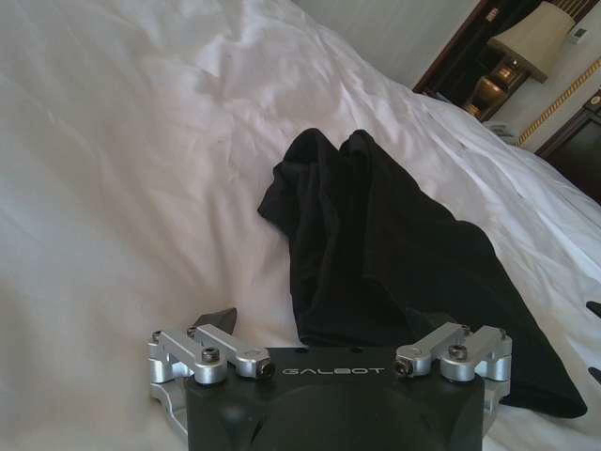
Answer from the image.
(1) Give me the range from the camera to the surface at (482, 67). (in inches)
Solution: About 133.0 inches.
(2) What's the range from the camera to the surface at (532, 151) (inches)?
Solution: About 88.3 inches.
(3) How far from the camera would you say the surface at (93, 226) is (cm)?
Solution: About 17.7 centimetres.
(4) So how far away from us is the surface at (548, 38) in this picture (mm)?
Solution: About 2101 millimetres.
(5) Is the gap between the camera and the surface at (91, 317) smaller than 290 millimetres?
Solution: Yes.
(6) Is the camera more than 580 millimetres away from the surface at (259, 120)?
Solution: No.
